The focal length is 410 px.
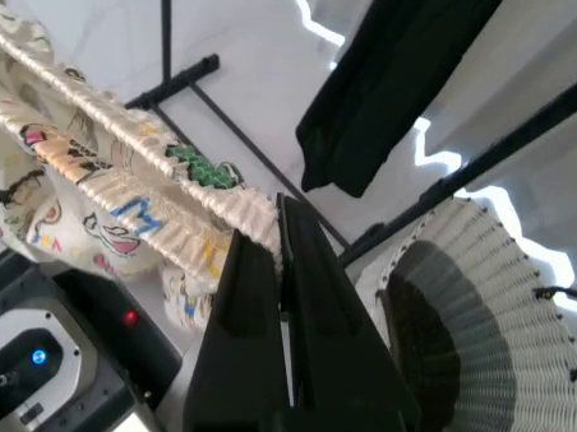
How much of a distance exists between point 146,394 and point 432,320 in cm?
65.9

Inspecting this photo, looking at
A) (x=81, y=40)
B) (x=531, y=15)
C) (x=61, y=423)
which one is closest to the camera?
(x=61, y=423)

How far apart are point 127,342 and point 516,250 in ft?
2.367

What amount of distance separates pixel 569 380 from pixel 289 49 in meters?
1.141

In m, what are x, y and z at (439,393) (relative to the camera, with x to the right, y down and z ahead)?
(0.335, 0.397, 0.956)

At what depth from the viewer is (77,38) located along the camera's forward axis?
117.9cm

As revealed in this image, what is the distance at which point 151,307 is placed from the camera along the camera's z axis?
2.472 ft

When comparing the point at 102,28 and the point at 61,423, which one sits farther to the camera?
the point at 102,28

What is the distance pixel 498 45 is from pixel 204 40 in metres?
0.826

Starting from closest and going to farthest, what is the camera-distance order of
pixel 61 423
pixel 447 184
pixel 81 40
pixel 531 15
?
pixel 61 423 < pixel 447 184 < pixel 531 15 < pixel 81 40

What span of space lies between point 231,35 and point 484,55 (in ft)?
2.432

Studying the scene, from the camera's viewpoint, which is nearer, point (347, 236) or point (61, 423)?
point (61, 423)

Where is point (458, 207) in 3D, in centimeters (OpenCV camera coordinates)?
(31.9, -1.7, 82.1)

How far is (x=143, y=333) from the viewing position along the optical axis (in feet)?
2.398

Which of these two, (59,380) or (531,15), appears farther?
(531,15)

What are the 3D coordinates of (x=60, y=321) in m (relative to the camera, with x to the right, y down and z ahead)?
(-0.290, 0.135, 0.491)

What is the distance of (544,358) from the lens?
0.757 metres

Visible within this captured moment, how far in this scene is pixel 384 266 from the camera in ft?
2.286

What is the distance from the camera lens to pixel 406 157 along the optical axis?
52.50 inches

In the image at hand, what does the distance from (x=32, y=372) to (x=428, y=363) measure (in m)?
0.839

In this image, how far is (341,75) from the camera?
27.72 inches

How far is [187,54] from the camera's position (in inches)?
49.88

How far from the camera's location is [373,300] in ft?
2.187
